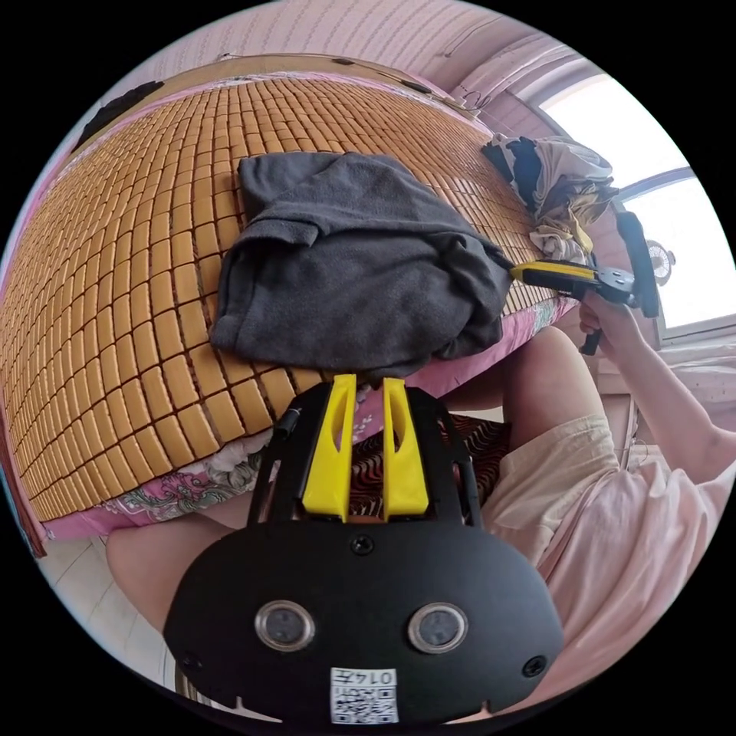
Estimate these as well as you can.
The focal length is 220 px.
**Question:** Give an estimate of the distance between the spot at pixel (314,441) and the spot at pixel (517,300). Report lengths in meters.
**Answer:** Approximately 0.382 meters

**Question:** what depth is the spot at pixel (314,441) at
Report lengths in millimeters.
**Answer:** Approximately 80 millimeters

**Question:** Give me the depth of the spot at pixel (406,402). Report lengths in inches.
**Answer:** Approximately 4.0 inches

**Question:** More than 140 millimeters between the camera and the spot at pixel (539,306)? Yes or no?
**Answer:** Yes

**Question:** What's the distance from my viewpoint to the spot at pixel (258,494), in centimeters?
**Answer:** Approximately 6.2 centimeters

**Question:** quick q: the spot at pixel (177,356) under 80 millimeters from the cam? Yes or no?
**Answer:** No

